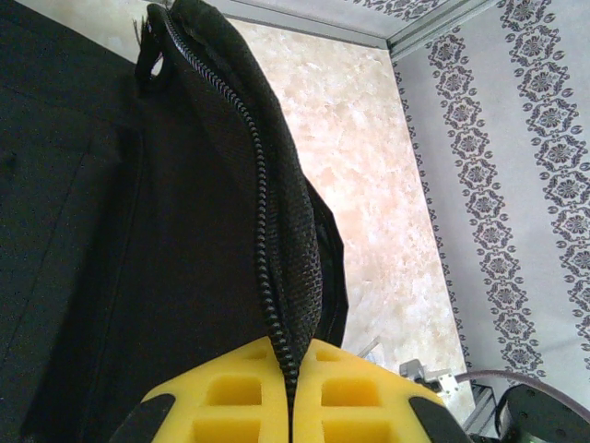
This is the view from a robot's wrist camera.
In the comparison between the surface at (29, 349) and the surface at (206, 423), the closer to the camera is the surface at (206, 423).
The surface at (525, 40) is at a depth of 59 centimeters.
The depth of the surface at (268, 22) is 50 centimeters.
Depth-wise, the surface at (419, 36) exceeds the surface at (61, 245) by 41 centimeters.
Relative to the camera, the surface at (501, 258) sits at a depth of 68 centimeters.
